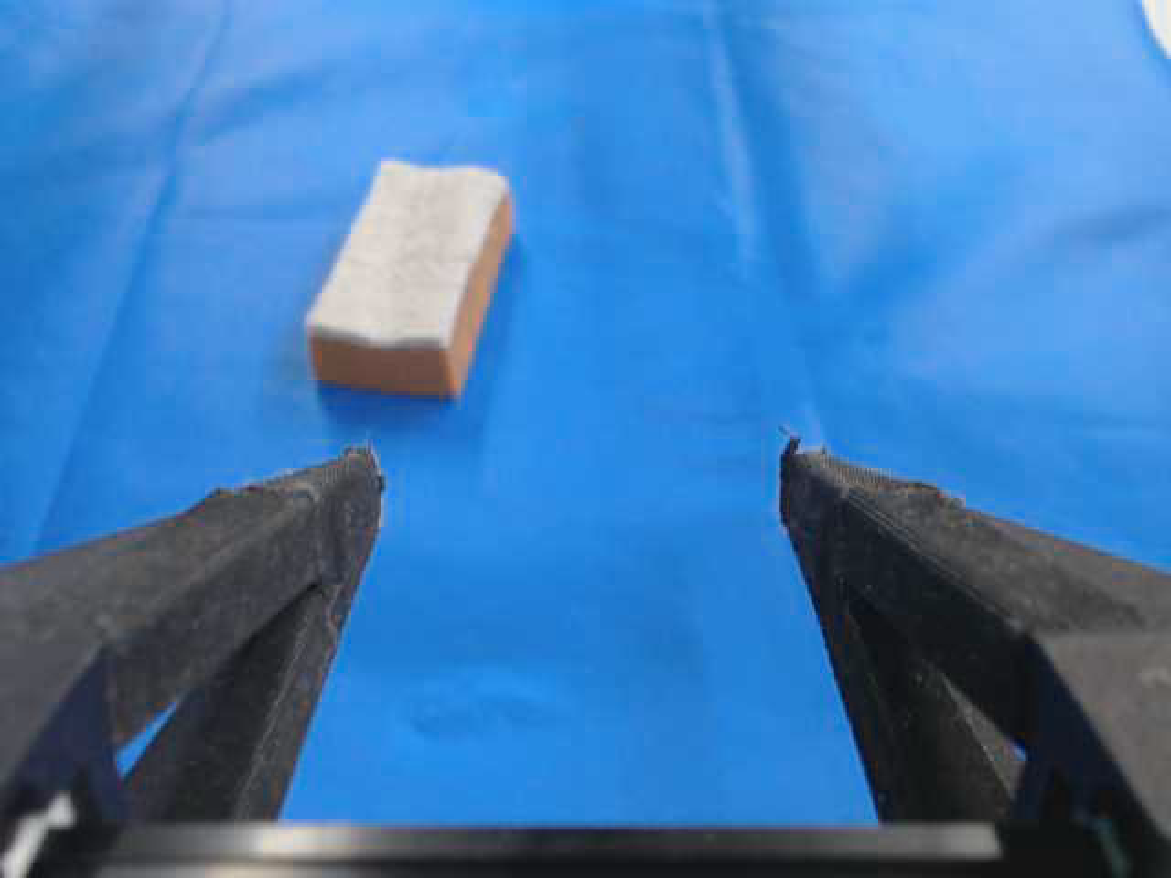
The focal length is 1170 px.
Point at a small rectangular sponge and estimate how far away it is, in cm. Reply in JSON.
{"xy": [412, 273], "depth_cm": 44.9}
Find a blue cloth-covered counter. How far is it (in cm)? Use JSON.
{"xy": [604, 604], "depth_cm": 37.2}
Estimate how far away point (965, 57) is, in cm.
59.8
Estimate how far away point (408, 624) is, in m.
0.368
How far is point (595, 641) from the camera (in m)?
0.363
